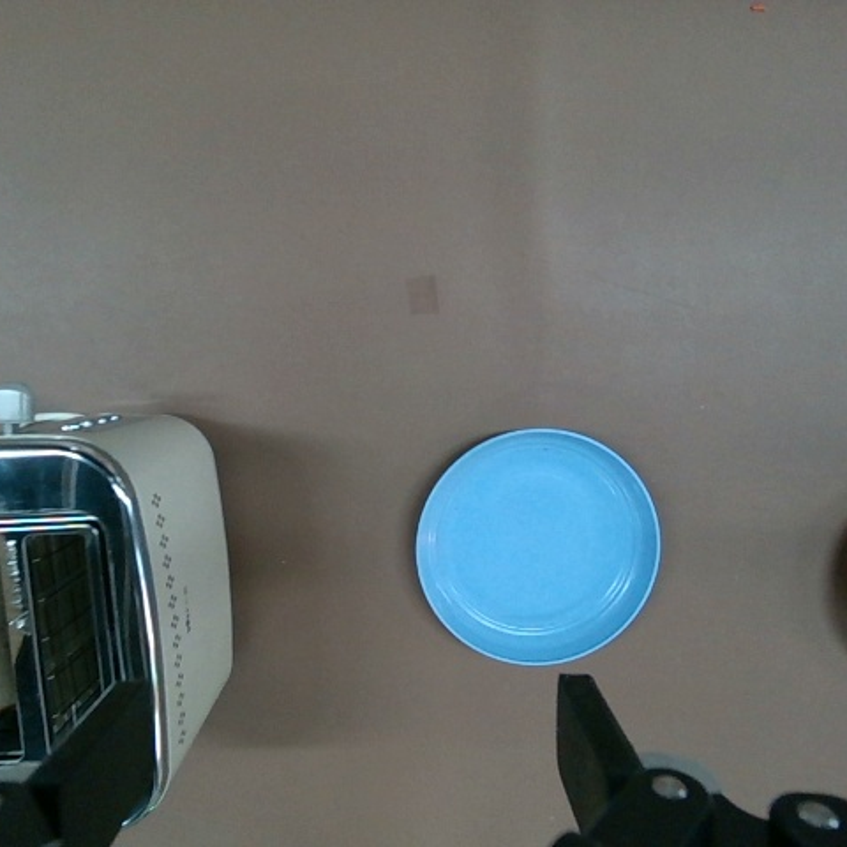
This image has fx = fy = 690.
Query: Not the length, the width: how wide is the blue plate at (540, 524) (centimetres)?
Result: 19.8 centimetres
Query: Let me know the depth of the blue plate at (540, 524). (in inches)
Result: 22.4 inches
